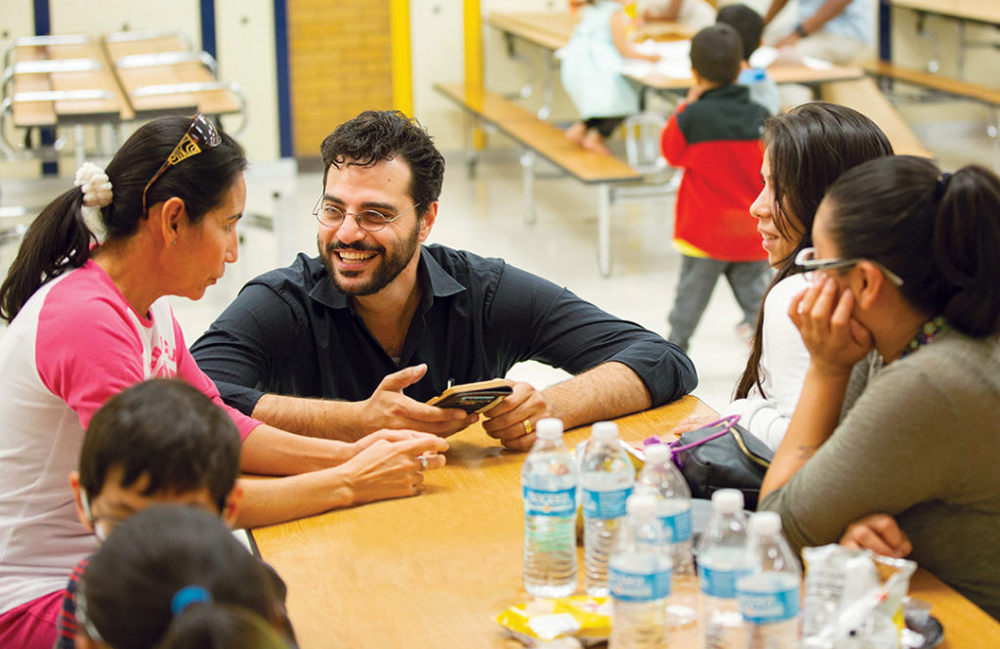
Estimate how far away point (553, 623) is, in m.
2.822
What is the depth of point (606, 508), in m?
2.935
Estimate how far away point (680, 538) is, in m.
2.882
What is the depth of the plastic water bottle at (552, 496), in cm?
294.6
